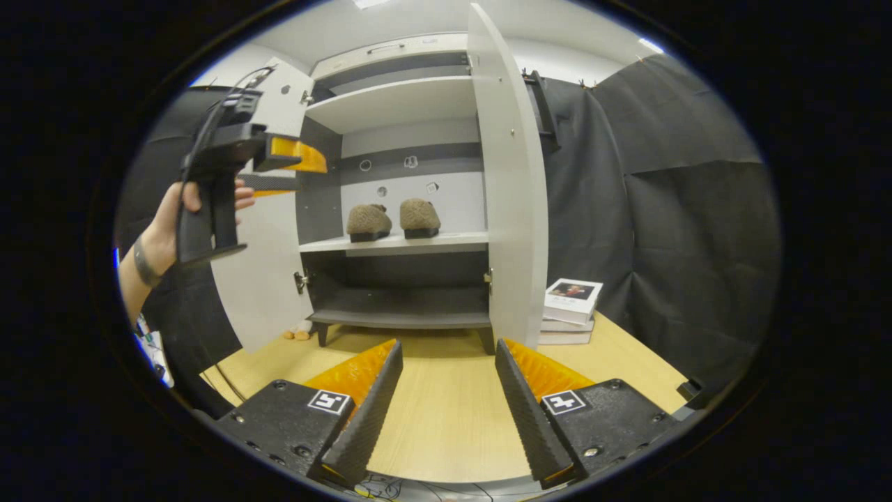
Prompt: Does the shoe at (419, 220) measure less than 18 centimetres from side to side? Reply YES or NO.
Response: YES

